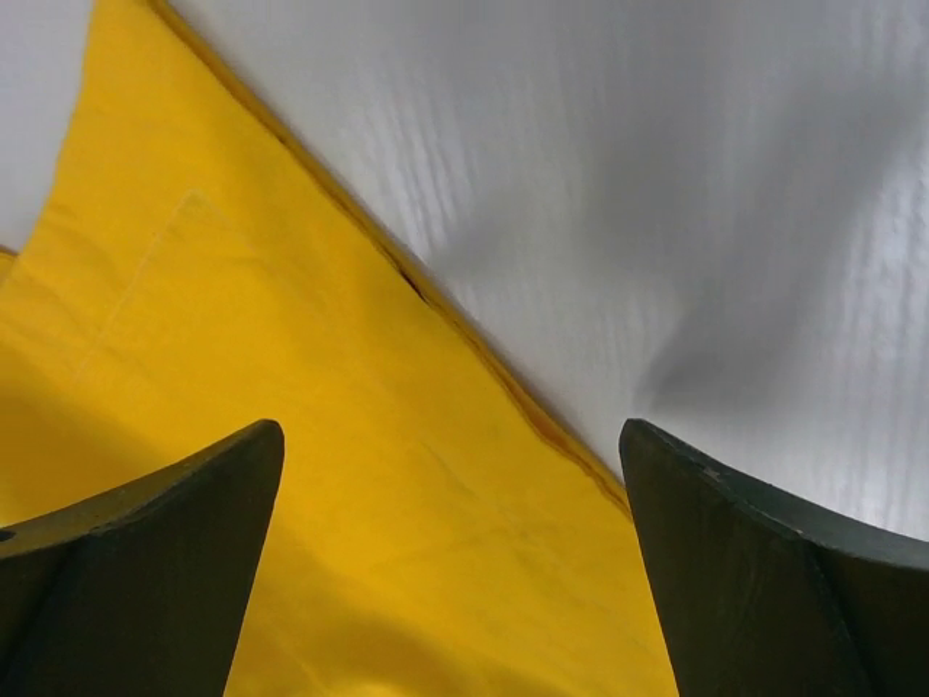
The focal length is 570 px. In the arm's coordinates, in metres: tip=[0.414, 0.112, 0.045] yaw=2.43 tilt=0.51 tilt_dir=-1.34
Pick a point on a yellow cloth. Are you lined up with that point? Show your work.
Yellow cloth: at (195, 294)
Going straight down, the gripper lands at: (485, 380)
Gap right in the image: about -0.111 m
Gap up in the image: about 0.005 m
Image right, in the arm's axes = (cos(yaw), sin(yaw)) = (cos(2.43), sin(2.43)) = (-0.757, 0.653)
Image up, in the arm's axes = (-sin(yaw), cos(yaw)) = (-0.653, -0.757)
Move = gap right * image right + gap up * image up = -0.111 * (-0.757, 0.653) + 0.005 * (-0.653, -0.757) = (0.081, -0.076) m
New position = tip + move = (0.414, 0.112) + (0.081, -0.076) = (0.495, 0.036) m
Length of the move = sqrt(0.081^2 + (-0.076)^2) = 0.111 m
Lined up (within 0.02 m)? 0.111 >= 0.02, so no
